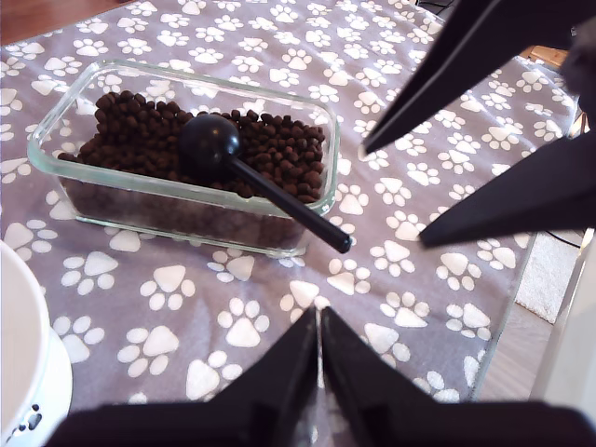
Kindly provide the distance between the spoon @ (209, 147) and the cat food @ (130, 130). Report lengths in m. 0.073 metres
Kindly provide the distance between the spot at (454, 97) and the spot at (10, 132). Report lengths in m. 0.340 metres
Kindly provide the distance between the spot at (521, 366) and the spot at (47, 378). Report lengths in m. 0.276 metres
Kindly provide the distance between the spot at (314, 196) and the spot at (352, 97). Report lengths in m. 0.215 metres
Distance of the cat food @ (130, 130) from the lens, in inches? 12.1 inches
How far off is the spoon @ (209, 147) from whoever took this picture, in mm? 279 millimetres
